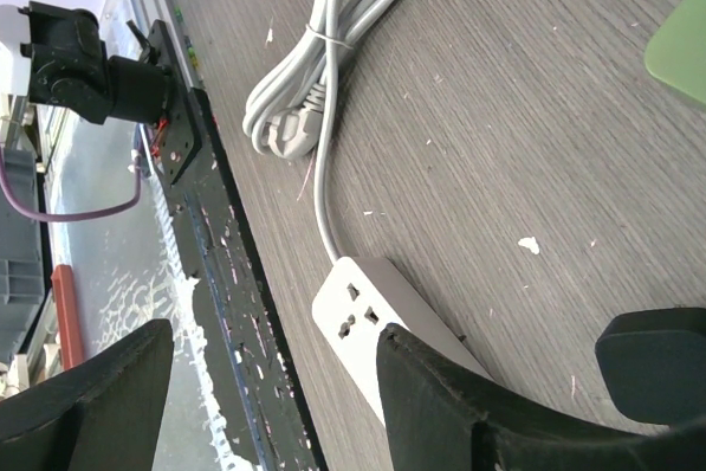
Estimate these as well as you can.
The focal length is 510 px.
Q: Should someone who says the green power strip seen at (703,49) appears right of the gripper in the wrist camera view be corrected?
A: no
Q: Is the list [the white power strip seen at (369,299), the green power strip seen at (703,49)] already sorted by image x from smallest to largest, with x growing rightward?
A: yes
